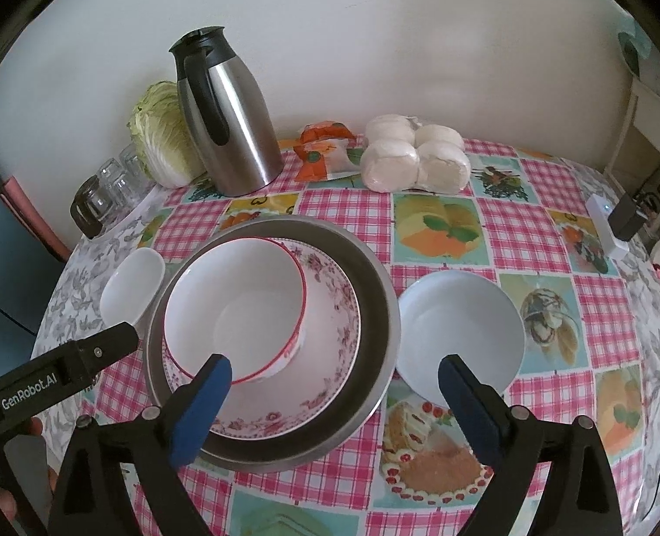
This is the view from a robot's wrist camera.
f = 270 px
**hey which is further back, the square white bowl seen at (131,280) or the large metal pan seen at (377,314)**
The square white bowl.

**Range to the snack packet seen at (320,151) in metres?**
0.358 m.

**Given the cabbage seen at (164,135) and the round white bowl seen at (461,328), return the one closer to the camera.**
The round white bowl.

